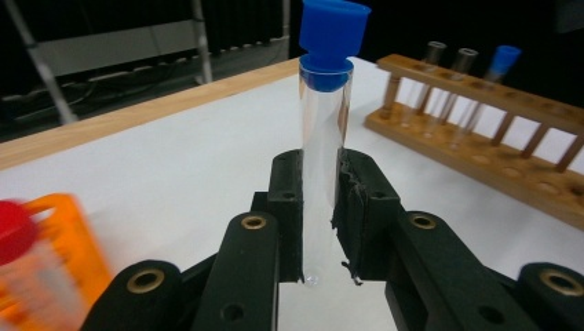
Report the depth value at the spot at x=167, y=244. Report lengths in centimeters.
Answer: The depth is 23.3cm.
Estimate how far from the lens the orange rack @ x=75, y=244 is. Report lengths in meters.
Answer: The orange rack @ x=75, y=244 sits about 0.176m away.
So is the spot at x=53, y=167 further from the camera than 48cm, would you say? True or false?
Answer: False.
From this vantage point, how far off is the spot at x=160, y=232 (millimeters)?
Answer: It's roughly 242mm from the lens.
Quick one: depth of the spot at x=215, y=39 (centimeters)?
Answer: Estimated at 214.8cm.
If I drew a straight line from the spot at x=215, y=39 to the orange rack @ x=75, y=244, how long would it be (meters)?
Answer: Straight line: 2.234m.
